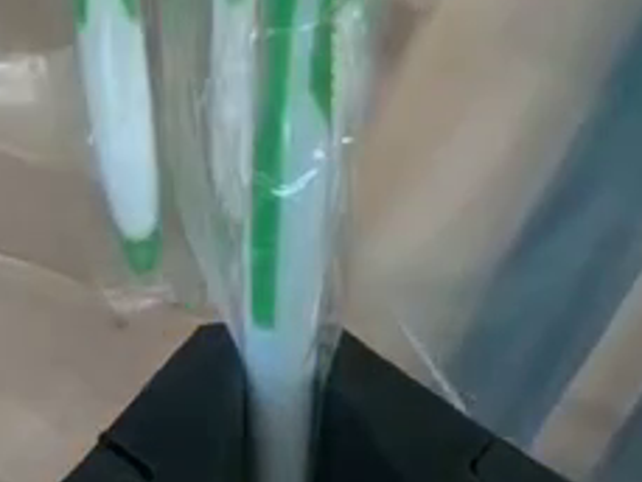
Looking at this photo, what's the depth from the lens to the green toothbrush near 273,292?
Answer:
It's roughly 0.10 m from the lens.
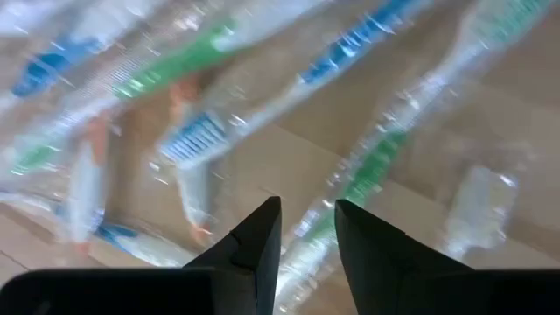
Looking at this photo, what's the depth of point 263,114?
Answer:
It's roughly 0.12 m from the lens.
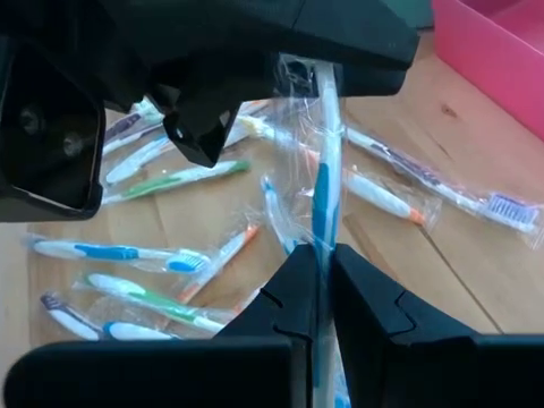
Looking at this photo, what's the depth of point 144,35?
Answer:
It's roughly 0.10 m from the lens.
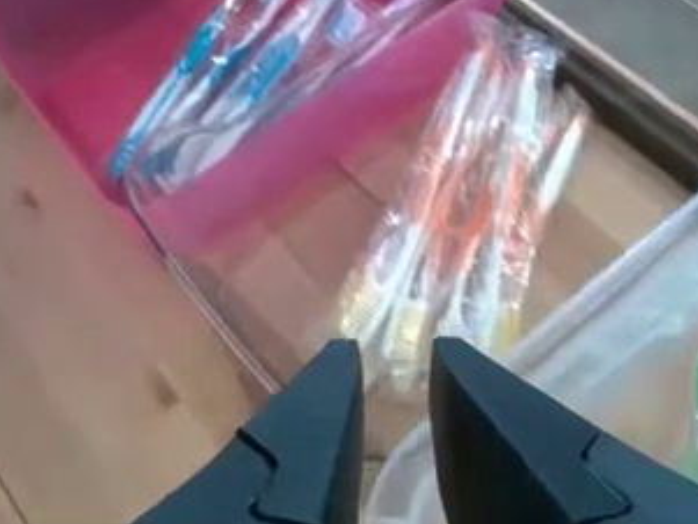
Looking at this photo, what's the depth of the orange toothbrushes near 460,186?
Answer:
It's roughly 0.36 m from the lens.
